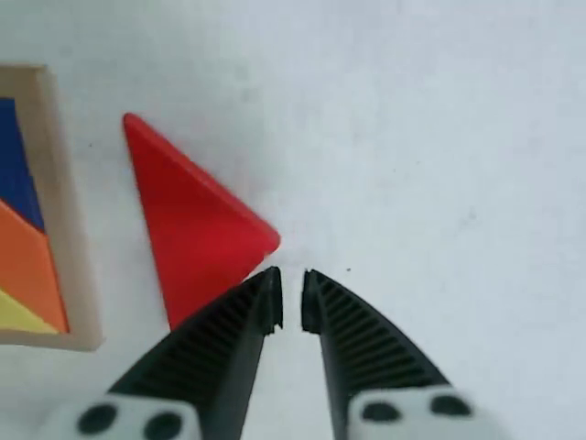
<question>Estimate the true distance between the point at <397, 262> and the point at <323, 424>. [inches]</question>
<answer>Best guess: 4 inches.</answer>
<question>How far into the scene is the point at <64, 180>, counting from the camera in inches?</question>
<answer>Depth: 6 inches.</answer>
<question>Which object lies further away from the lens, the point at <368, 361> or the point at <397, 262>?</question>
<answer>The point at <397, 262> is further.</answer>
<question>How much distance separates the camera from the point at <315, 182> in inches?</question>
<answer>6 inches.</answer>
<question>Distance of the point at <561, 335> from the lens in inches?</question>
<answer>It's roughly 7 inches from the lens.</answer>
